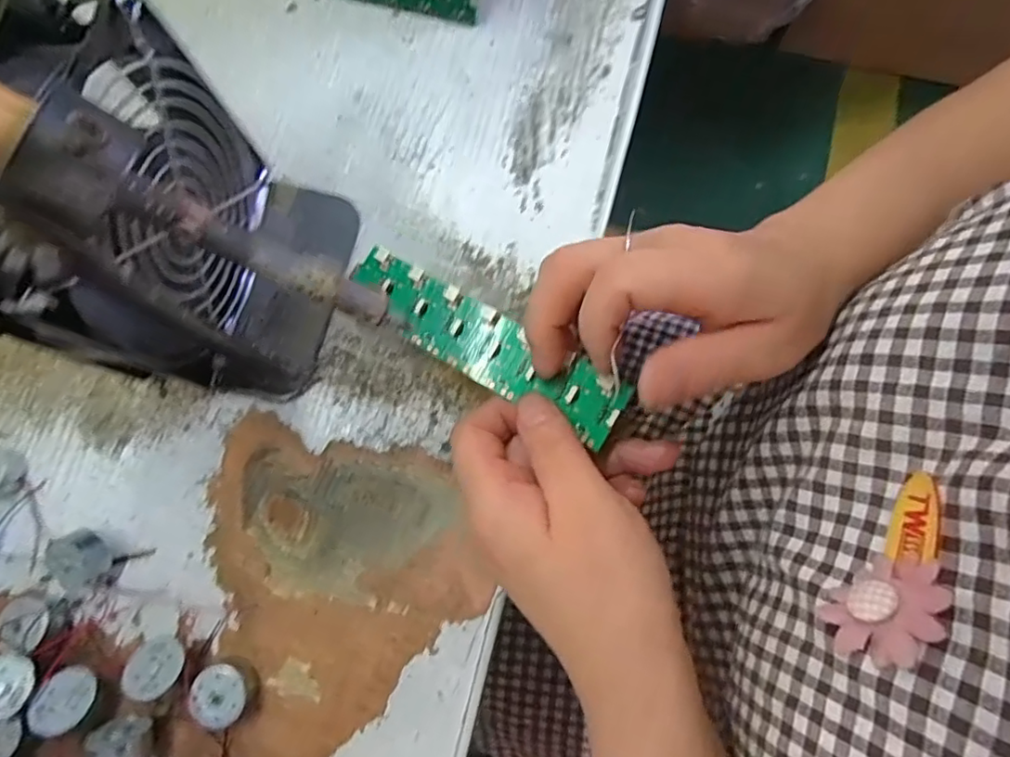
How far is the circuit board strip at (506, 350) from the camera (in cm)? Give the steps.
Opposite edges: (354, 267), (617, 421)
Real size: about 13.3 cm
Size in the image = sqrt((617 - 354)^2 + (421 - 267)^2) = 305 px
Focal length: about 590 px
Depth = focal length * real size / size in the image = 590 * 13.3 / 305 = 25.7 cm
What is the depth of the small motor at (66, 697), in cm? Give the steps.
Opposite edges: (92, 671), (30, 733)
Real size: about 3.7 cm
Size in the image = sqrt((92 - 30)^2 + (733 - 671)^2) = 88 px
Depth = focal length * real size / size in the image = 590 * 3.7 / 88 = 24.8 cm
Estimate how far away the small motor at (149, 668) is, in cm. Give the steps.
Opposite edges: (178, 639), (127, 698)
Real size: about 3.3 cm
Size in the image = sqrt((178 - 127)^2 + (698 - 639)^2) = 78 px
Depth = focal length * real size / size in the image = 590 * 3.3 / 78 = 25.0 cm
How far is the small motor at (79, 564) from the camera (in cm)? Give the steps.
Opposite edges: (44, 560), (113, 560)
Real size: about 3.1 cm
Size in the image = 113 - 44 = 69 px
Depth = focal length * real size / size in the image = 590 * 3.1 / 69 = 26.5 cm
